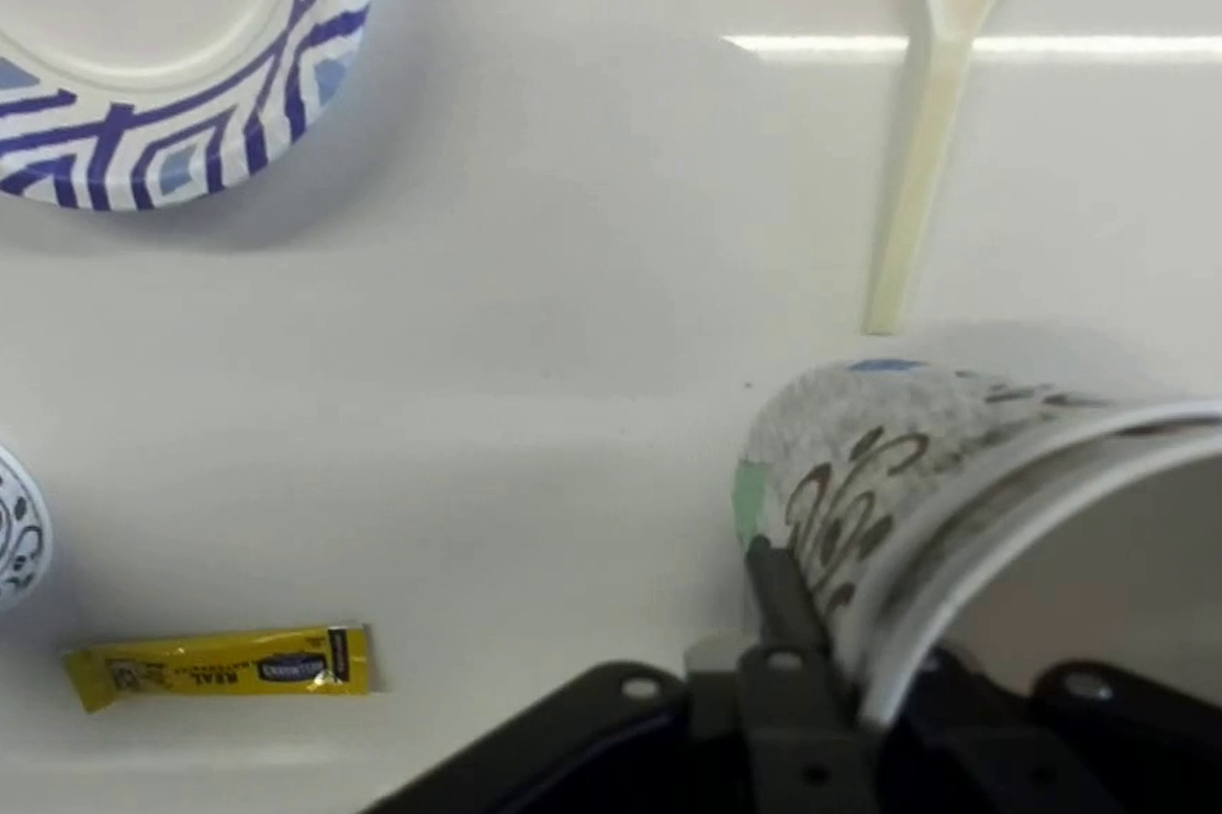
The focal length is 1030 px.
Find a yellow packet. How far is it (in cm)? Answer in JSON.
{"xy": [275, 661], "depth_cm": 38.7}
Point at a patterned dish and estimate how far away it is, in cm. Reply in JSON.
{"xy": [81, 147], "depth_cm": 27.5}
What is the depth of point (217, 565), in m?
0.373
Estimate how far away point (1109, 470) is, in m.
0.121
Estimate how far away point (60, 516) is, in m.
0.359
